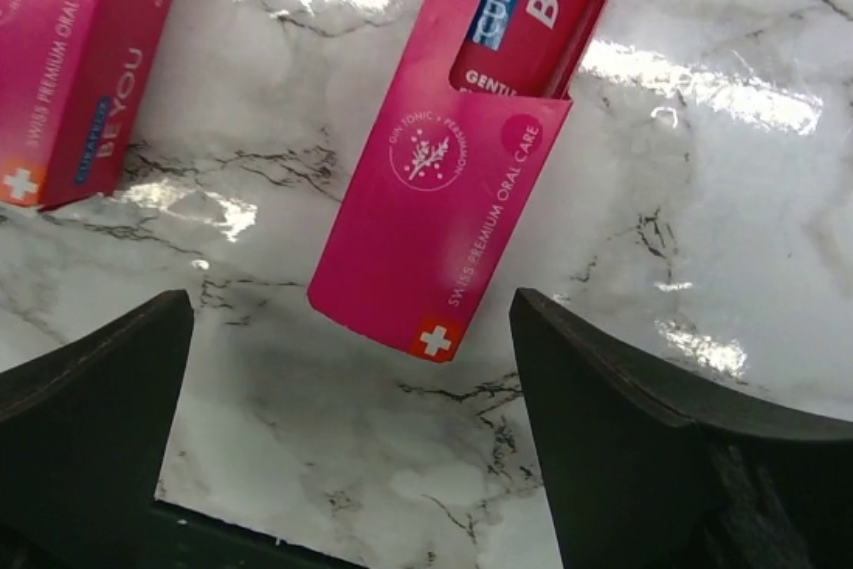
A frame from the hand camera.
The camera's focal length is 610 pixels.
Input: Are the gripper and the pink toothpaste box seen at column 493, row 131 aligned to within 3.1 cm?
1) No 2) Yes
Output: 1
